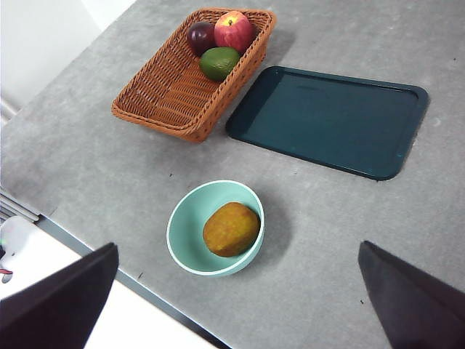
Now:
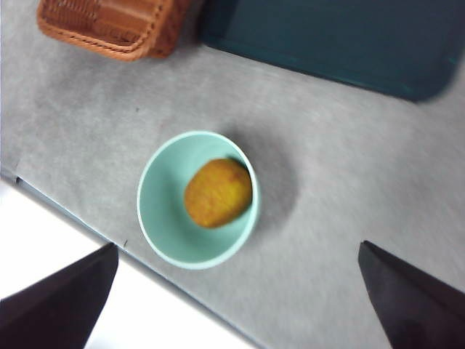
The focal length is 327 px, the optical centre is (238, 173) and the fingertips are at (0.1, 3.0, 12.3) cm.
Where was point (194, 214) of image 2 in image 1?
[210, 240]
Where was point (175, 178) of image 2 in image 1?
[197, 218]
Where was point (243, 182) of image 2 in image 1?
[253, 218]
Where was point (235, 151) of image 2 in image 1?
[249, 196]
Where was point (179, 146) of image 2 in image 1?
[206, 191]
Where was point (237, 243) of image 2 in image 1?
[242, 261]
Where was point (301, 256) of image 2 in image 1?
[292, 284]
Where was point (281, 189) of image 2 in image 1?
[278, 234]
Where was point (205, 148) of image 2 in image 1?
[225, 196]
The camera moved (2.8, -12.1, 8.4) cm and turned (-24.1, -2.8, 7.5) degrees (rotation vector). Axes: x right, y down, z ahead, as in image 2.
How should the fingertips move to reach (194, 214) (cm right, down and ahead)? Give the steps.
In image 1: (210, 240)
Lens distortion: small
With the camera's turn undone = (210, 240) rotated by (24.1, 2.8, -7.5) degrees = (226, 103)
Shift in y = 103 − 214 = -111 px
Pixels from centre = 103 − 173 = -70 px
Depth = (focal length × move down − pixels from centre × move ahead) / shift = (327 × (-12.1) − (-70) × 8.4) / (-111) = (-3956.7 − (-588)) / (-111) = -3368.7 / (-111) = 30.3 cm
Right of the camera = (x − centre x) × depth / focal length = (194 − 238) × 30.3 / 327 = -4.1 cm
Down from the camera = (y − centre y) × depth / focal length = (214 − 173) × 30.3 / 327 = 3.8 cm
Offset = (right, down, depth) − fingertips = (-4.1, 3.8, 30.3) − (0.1, 3.0, 12.3) = (-4.2, 0.8, 18.0) cm
Between the fingers? no
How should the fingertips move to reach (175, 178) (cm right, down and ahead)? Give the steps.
In image 1: (197, 218)
Lens distortion: small
With the camera's turn undone = (197, 218) rotated by (24.1, 2.8, -7.5) degrees = (209, 82)
Shift in y = 82 − 178 = -96 px
Pixels from centre = 82 − 173 = -91 px
Depth = (focal length × move down − pixels from centre × move ahead) / shift = (327 × (-12.1) − (-91) × 8.4) / (-96) = (-3956.7 − (-764.4)) / (-96) = -3192.3 / (-96) = 33.3 cm
Right of the camera = (x − centre x) × depth / focal length = (175 − 238) × 33.3 / 327 = -6.4 cm
Down from the camera = (y − centre y) × depth / focal length = (178 − 173) × 33.3 / 327 = 0.5 cm
Offset = (right, down, depth) − fingertips = (-6.4, 0.5, 33.3) − (0.1, 3.0, 12.3) = (-6.5, -2.5, 21.0) cm
Between the fingers? no
